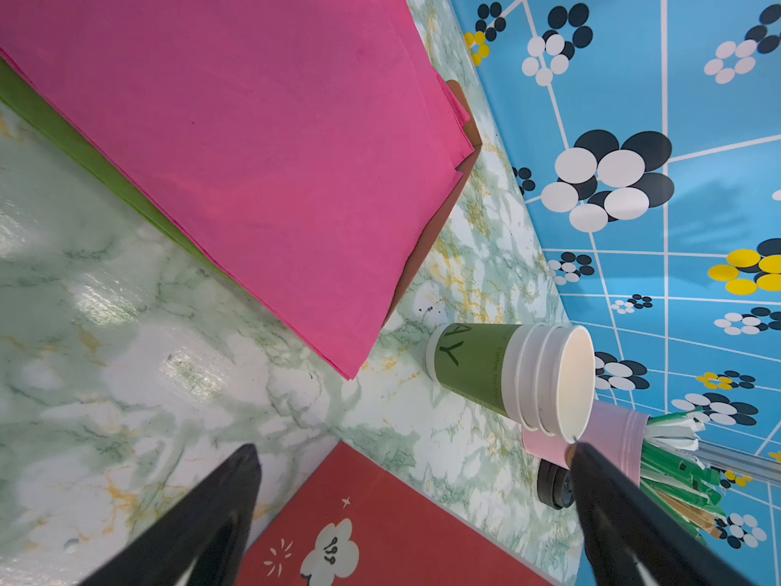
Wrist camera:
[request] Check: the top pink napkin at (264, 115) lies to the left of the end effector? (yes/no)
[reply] Yes
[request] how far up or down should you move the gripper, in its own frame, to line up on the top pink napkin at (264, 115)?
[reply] 8.1 cm up
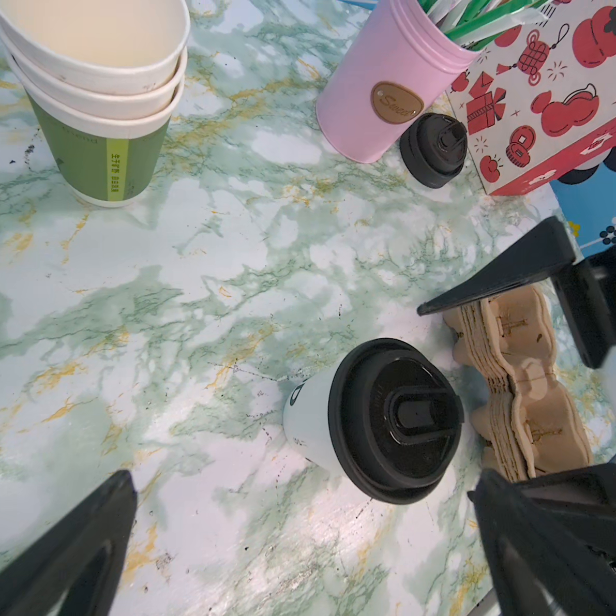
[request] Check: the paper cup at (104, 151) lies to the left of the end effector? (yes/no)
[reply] Yes
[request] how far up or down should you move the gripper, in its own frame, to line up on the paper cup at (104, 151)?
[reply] 6.4 cm up
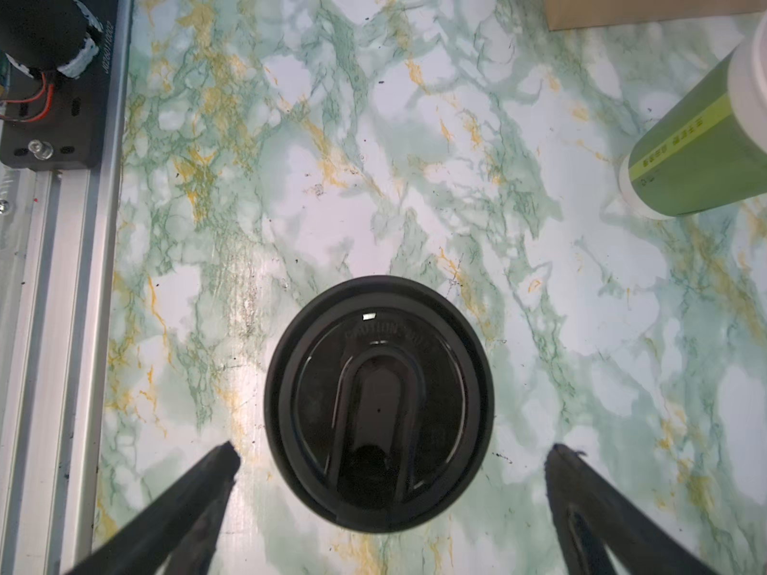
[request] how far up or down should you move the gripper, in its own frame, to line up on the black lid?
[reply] 0.7 cm up
